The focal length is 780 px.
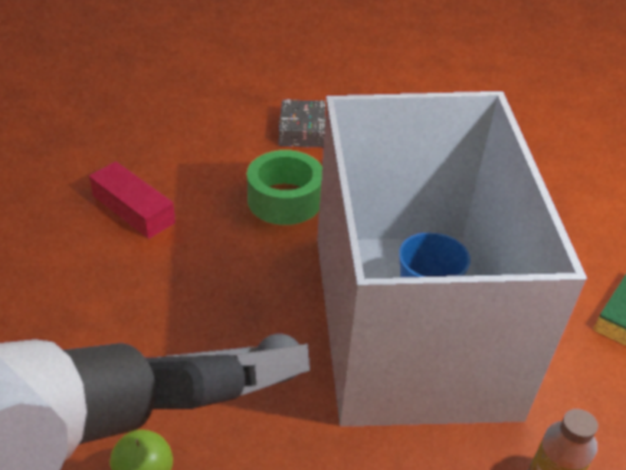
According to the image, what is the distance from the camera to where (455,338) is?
749 mm

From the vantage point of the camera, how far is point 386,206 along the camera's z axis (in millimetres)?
1020

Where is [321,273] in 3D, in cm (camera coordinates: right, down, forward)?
(1.1, 5.0, 100.8)

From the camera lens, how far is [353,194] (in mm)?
1002

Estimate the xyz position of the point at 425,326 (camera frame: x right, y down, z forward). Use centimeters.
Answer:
(10.4, 8.6, 73.4)

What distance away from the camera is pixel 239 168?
1.165m

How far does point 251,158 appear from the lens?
1185 millimetres

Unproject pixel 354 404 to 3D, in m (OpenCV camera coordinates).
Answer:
(0.044, 0.177, 0.810)

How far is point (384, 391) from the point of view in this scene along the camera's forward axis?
2.619ft

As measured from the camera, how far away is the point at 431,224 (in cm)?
104.8

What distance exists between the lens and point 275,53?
4.643 ft

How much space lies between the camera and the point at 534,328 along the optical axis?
747 millimetres
